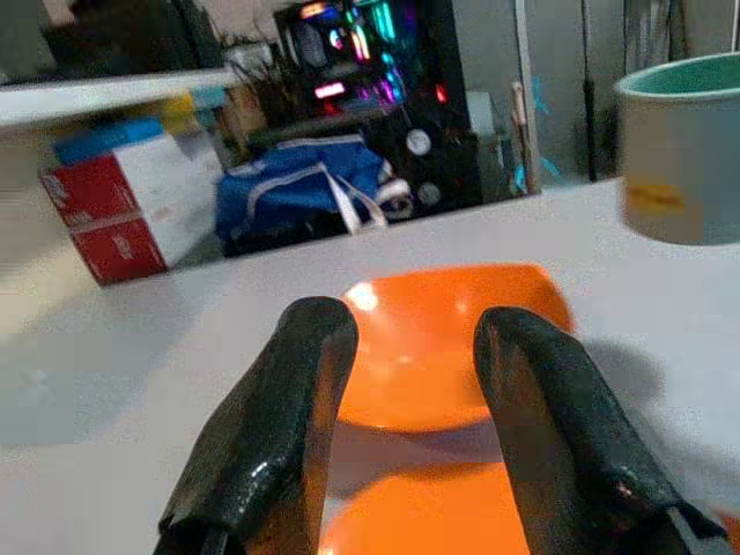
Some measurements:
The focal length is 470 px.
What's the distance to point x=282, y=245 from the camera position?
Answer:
About 830 mm from the camera.
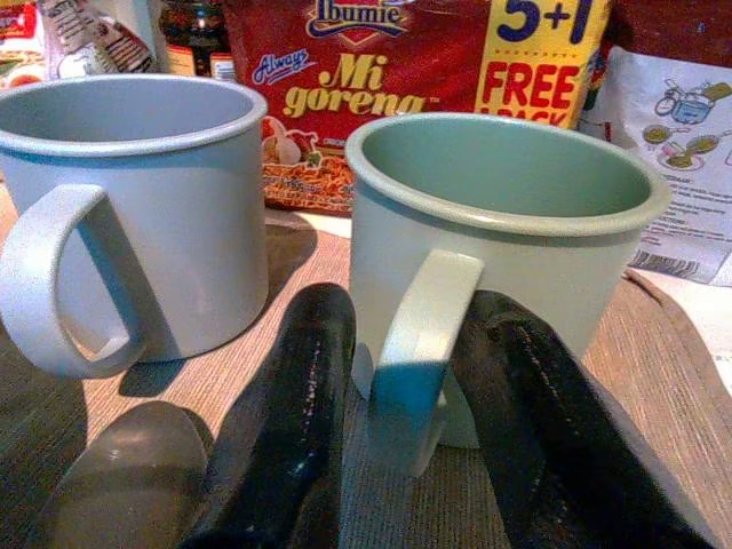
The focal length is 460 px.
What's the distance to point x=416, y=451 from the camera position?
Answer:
About 101 mm from the camera.
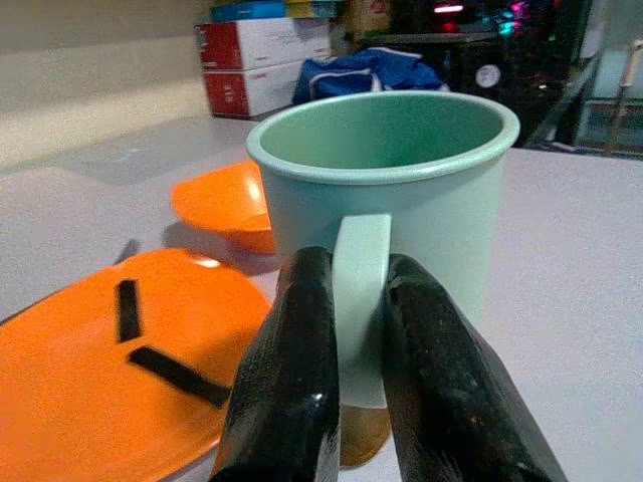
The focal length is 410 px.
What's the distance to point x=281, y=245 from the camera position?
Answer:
About 135 mm from the camera.
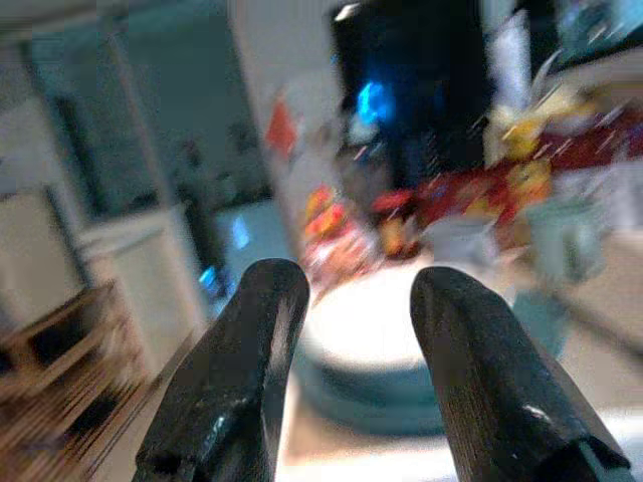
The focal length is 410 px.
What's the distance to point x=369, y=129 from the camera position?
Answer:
About 694 mm from the camera.
